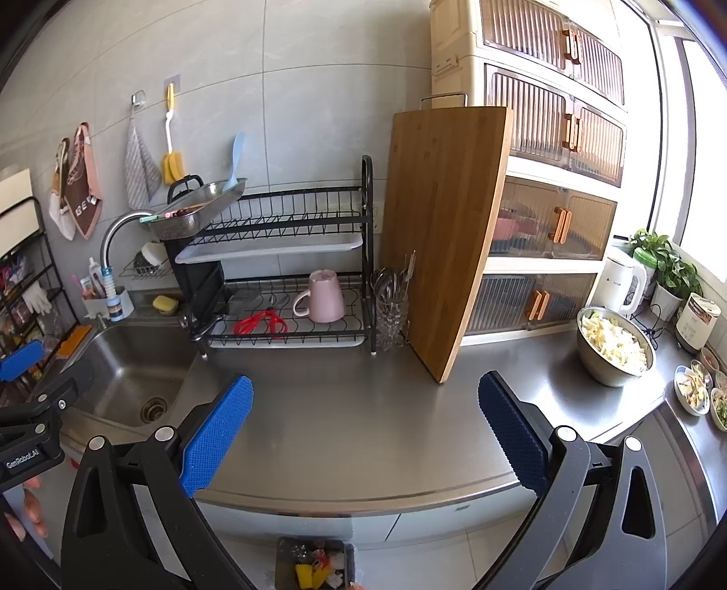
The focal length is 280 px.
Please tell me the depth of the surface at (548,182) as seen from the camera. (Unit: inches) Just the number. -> 16.2
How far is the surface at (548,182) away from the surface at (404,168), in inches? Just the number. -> 11.9
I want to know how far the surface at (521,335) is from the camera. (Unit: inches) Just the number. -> 24.6
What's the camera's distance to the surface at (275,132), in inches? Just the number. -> 21.8
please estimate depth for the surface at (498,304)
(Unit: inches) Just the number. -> 22.4
